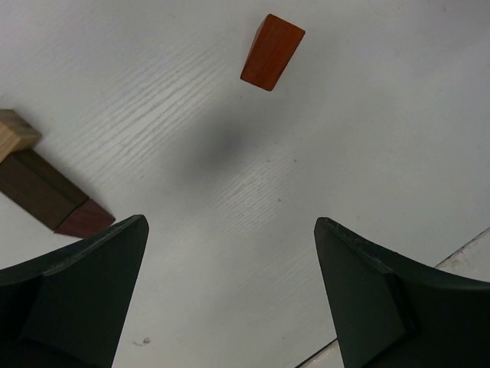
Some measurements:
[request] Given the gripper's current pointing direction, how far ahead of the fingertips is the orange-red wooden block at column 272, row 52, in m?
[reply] 0.145 metres
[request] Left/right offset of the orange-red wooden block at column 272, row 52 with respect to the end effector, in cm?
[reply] 2.8 centimetres right
